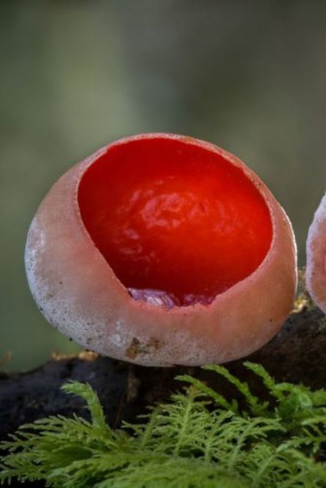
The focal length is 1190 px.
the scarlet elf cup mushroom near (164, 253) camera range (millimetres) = 141
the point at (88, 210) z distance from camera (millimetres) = 136
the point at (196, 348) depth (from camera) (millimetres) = 117
